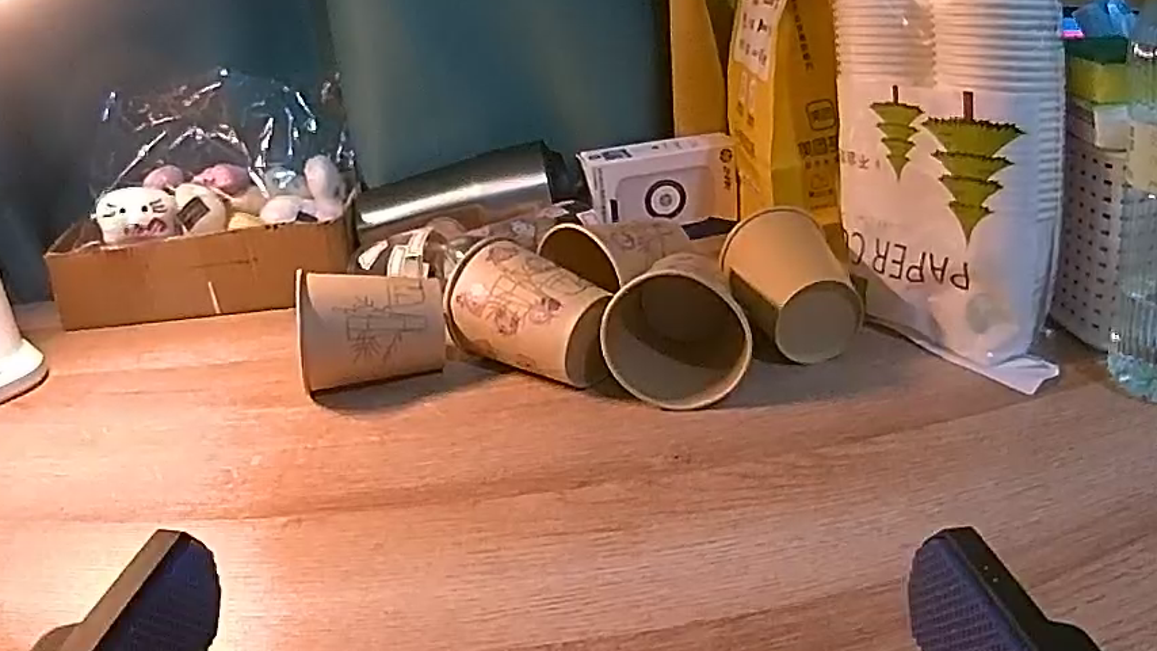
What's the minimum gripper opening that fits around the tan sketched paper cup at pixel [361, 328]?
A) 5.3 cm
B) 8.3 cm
B)
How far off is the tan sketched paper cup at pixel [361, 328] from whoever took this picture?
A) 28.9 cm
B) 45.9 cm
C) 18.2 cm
B)
